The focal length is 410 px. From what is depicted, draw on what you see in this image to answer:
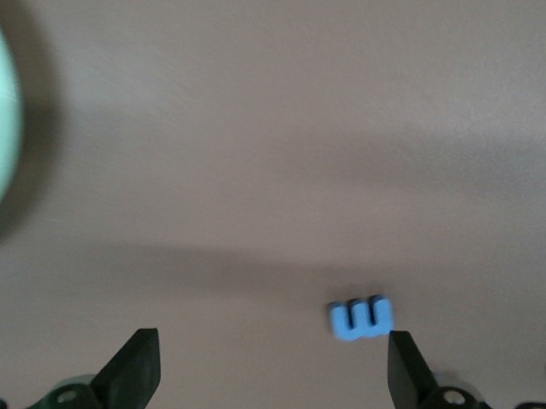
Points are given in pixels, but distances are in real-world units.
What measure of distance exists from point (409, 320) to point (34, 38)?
28.1cm

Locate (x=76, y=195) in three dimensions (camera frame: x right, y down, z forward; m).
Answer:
(-0.117, -0.006, 0.251)

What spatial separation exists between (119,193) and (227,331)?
110mm

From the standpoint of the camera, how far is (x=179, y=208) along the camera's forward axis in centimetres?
25.2

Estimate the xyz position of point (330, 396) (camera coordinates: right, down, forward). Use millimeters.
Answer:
(39, 131, 274)

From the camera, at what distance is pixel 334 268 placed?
257 mm

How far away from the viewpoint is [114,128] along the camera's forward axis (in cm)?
24.3

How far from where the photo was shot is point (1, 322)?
268 mm

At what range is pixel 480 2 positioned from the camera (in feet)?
0.739

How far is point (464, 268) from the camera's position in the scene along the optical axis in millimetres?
256

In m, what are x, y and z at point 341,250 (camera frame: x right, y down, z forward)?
(0.043, 0.029, 0.255)

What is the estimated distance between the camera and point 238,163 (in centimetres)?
24.6

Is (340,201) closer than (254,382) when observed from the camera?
Yes

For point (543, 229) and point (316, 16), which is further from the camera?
point (543, 229)

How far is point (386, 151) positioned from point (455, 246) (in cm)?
7.6

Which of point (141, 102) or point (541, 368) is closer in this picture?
point (141, 102)

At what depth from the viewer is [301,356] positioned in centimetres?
26.9

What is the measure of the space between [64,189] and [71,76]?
66 millimetres

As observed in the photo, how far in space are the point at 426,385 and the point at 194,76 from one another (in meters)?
0.197

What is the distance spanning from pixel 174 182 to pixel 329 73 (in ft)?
0.370

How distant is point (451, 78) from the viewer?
0.234 meters
